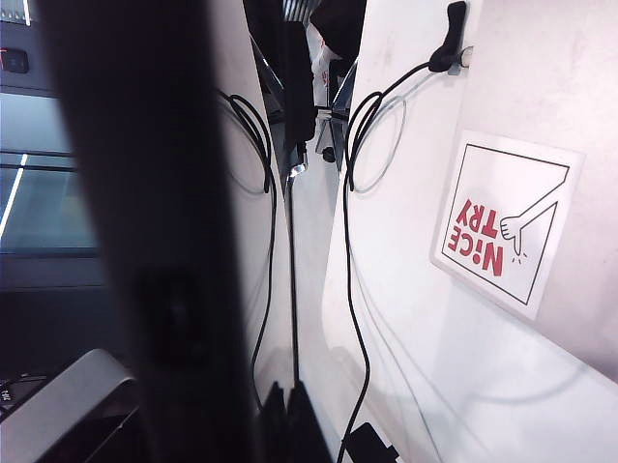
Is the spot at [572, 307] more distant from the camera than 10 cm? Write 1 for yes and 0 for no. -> 1
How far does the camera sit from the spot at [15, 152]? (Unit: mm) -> Depth: 3233 mm.
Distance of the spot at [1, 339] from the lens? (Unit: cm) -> About 243.3 cm from the camera.
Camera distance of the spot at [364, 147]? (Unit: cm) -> Depth: 45.3 cm.
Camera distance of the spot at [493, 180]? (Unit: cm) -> 26.6 cm, roughly.
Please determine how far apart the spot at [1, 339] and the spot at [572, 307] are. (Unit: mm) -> 2917 mm or so.
